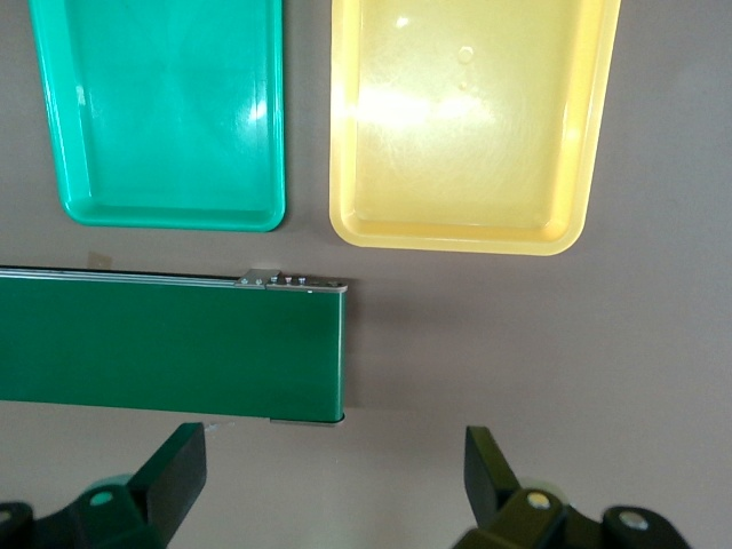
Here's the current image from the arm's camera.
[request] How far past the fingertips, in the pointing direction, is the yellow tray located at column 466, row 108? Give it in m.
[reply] 0.315 m.
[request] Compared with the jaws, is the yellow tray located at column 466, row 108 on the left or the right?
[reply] Right.
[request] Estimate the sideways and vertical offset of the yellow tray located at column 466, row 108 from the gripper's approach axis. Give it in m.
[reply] 0.114 m to the right; 0.198 m up.
